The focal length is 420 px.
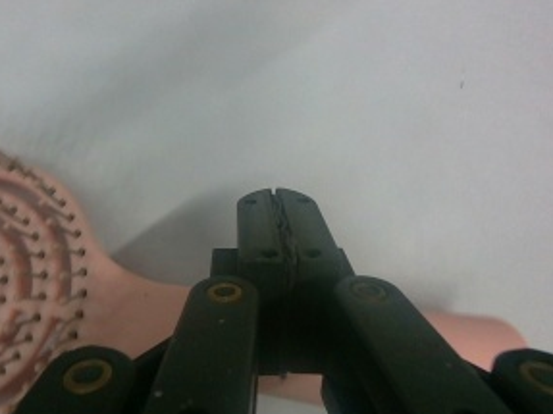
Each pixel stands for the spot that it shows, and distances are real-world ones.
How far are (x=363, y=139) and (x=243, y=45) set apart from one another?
49 millimetres

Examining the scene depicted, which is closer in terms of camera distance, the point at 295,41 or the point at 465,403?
the point at 465,403

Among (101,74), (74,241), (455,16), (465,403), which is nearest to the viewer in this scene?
(465,403)

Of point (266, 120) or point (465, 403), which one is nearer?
point (465, 403)

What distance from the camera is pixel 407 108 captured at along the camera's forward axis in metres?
0.144

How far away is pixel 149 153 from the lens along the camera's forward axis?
0.124 metres

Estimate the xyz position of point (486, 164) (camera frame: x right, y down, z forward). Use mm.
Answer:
(69, -14, 146)

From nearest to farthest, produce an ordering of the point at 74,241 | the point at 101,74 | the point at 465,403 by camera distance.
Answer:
the point at 465,403, the point at 74,241, the point at 101,74

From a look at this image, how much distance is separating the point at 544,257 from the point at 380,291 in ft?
0.321

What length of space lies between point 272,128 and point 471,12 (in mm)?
86

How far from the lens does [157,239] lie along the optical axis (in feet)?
0.393

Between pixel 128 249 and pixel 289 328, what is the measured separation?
61 mm

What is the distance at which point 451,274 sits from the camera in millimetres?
136

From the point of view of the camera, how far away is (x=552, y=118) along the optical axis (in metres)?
0.154

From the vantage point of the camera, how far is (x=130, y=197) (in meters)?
0.120

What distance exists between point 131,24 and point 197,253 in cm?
7.6

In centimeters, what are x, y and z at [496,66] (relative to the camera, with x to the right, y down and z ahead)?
(7.6, -4.9, 15.4)

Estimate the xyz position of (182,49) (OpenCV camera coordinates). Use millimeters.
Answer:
(-30, -51, 132)

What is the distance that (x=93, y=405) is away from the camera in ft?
0.161

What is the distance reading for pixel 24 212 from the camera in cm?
9.3

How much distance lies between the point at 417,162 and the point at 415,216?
1.8 cm

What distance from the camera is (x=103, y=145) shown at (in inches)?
4.78

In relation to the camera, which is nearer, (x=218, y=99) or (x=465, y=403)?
(x=465, y=403)
